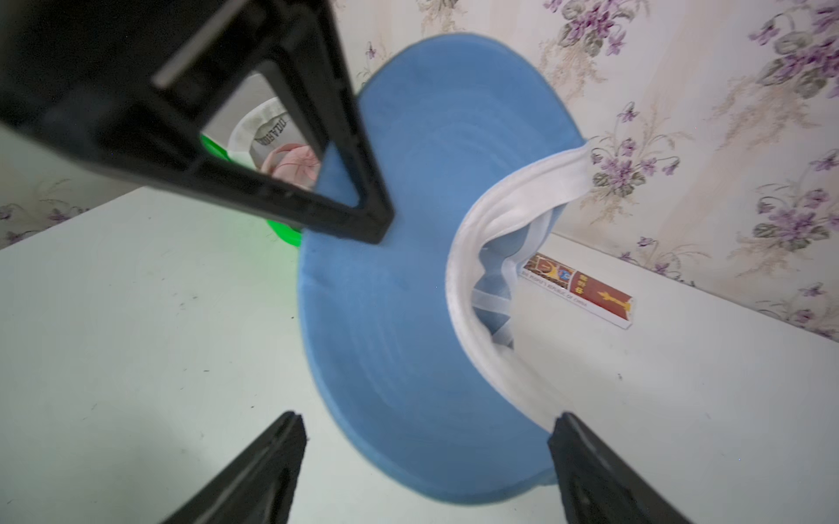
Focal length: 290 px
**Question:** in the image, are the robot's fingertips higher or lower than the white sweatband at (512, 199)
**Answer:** lower

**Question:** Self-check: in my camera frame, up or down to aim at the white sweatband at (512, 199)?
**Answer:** up

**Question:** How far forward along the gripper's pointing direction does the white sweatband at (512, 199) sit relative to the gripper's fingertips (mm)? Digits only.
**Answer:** 79

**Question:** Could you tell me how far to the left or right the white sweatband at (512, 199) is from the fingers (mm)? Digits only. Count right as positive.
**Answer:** 43

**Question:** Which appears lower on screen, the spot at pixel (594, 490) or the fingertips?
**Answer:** the spot at pixel (594, 490)

